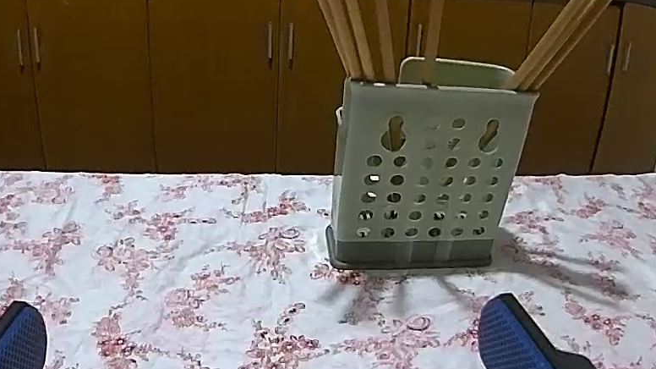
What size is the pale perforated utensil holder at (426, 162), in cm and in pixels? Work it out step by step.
True size: about 15.7 cm
Edge pixels: (420, 268), (443, 60)
Size in the image = sqrt((443 - 420)^2 + (268 - 60)^2) = 209 px
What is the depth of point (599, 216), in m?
0.444
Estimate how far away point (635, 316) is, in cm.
30.5
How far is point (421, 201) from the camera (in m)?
0.356
